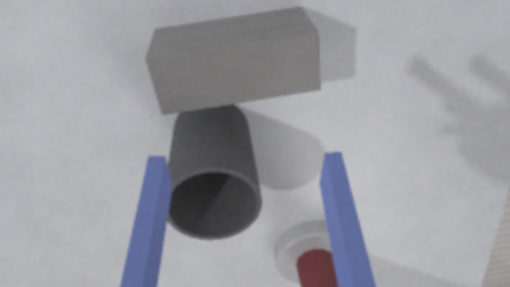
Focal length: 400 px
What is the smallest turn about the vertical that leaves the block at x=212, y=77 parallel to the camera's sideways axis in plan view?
7 degrees

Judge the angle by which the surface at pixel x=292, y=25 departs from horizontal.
90 degrees

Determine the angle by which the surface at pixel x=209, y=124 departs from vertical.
1 degree

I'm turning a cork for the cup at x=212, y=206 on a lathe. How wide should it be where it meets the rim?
2.5 inches

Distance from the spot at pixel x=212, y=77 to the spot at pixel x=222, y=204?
4.6 inches

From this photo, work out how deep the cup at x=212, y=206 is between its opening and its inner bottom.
3.6 inches

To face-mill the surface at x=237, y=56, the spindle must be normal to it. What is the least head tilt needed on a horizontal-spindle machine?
89 degrees

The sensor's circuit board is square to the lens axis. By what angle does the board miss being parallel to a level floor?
37 degrees

